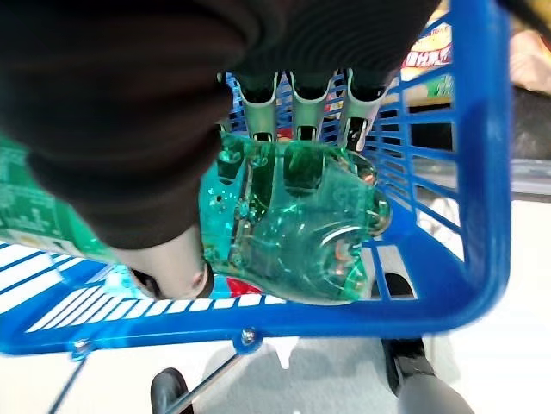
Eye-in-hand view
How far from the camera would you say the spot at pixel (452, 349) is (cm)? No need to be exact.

Depth: 53 cm.

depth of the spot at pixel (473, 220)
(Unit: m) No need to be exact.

About 0.12 m.

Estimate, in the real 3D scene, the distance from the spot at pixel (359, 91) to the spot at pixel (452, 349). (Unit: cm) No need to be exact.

Estimated: 61 cm.

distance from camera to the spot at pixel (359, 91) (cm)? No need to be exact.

The camera is 12 cm from the spot at pixel (359, 91).

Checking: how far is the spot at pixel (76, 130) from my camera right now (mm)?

Estimated at 47 mm.

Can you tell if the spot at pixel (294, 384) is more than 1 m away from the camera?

No.

